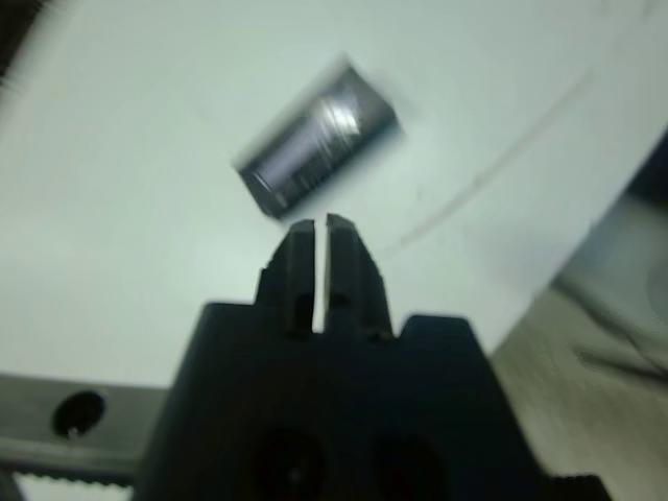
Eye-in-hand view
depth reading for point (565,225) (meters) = 0.19
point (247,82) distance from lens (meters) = 0.33
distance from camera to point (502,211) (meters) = 0.20
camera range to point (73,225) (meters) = 0.43
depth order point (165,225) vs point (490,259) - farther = point (165,225)
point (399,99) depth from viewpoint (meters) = 0.25
